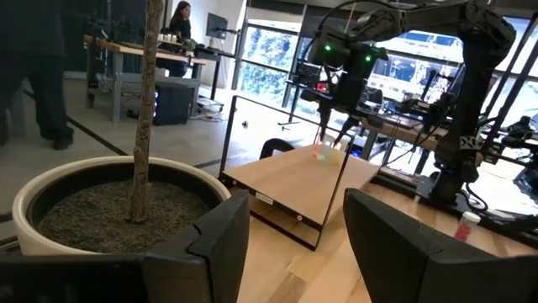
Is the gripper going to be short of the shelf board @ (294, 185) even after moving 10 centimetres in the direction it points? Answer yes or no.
yes
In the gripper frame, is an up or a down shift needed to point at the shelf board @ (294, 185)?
down
